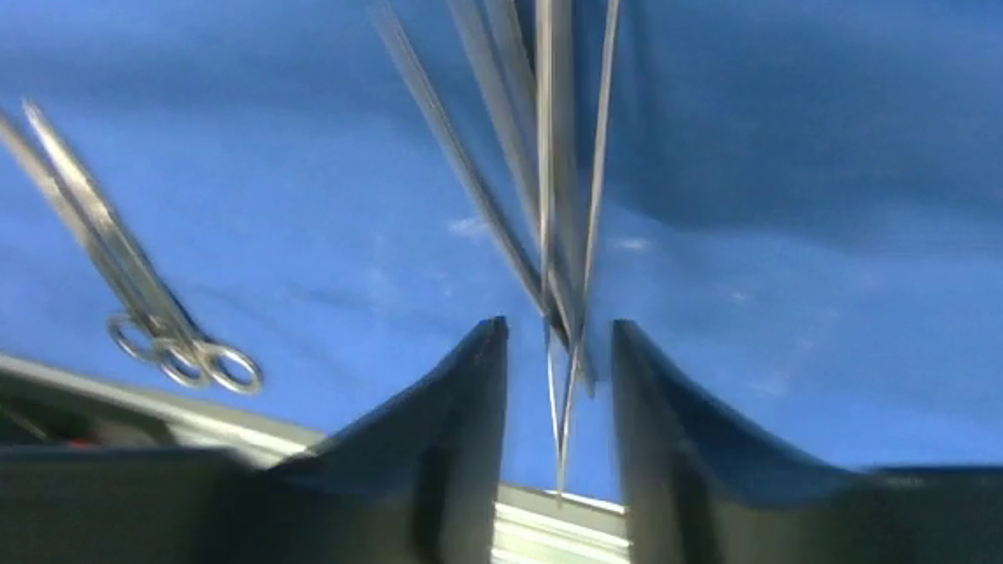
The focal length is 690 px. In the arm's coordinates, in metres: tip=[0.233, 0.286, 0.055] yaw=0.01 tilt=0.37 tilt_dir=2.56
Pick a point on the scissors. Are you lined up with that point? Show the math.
Scissors: pixel (153, 329)
Spot straight below the gripper: (603, 235)
Gap right in the picture ≈ -0.190 m
Gap up in the picture ≈ -0.093 m
Picture right, in the arm's axes = (cos(yaw), sin(yaw)) = (cos(0.01), sin(0.01)) = (1.000, 0.010)
Picture up, in the arm's axes = (-sin(yaw), cos(yaw)) = (-0.010, 1.000)
Move = gap right × picture right + gap up × picture up = -0.190 × (1.000, 0.010) + (-0.093) × (-0.010, 1.000) = (-0.189, -0.095) m
Goal = tip + move = (0.233, 0.286) + (-0.189, -0.095) = (0.044, 0.191) m
Length of the move = √((-0.189)² + (-0.095)²) = 0.212 m
Lined up (within 0.02 m)? 0.212 ≥ 0.02, so no
